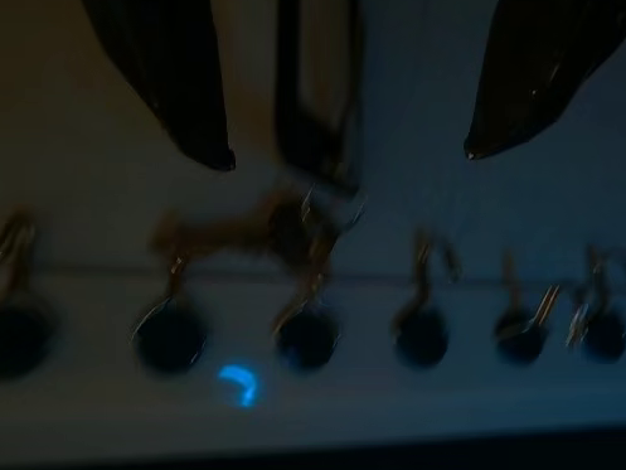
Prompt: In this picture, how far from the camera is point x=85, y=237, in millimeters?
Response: 143 millimeters

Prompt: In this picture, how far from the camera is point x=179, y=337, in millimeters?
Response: 149 millimeters

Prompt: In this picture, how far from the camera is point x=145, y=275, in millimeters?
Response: 147 millimeters

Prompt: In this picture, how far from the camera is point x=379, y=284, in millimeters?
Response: 170 millimeters

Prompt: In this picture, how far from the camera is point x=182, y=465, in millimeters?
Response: 149 millimeters

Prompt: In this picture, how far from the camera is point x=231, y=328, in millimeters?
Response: 154 millimeters

